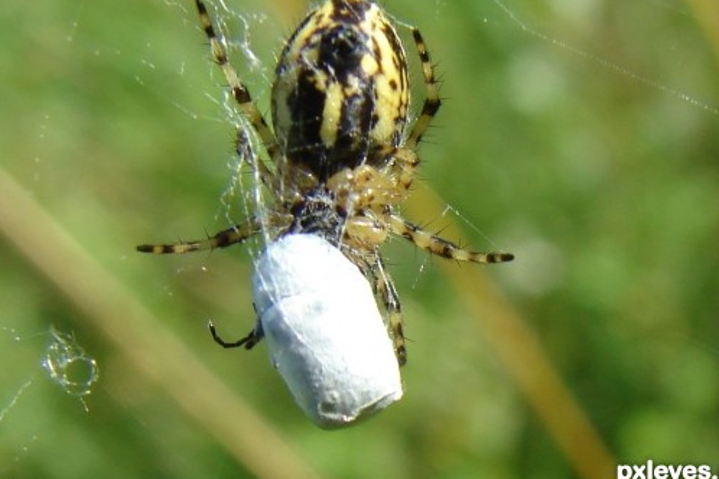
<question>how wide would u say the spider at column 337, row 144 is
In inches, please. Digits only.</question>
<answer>0.7</answer>
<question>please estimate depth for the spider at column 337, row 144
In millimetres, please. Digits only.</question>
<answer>84</answer>
